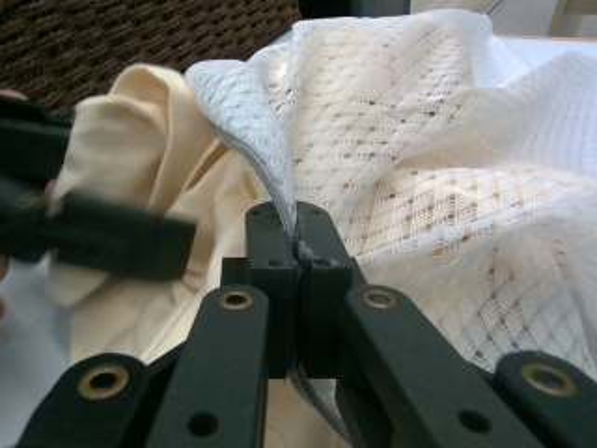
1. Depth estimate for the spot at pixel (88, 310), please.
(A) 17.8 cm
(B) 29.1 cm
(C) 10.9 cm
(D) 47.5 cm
A
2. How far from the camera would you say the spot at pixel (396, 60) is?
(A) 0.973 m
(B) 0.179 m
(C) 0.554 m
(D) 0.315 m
B
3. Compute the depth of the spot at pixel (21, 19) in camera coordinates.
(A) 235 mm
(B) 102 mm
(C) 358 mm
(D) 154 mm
A
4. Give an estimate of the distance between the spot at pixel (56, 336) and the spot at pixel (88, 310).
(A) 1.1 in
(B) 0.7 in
A
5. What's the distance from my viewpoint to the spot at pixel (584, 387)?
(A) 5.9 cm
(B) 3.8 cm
A
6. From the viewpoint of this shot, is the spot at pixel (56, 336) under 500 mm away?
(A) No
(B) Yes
B
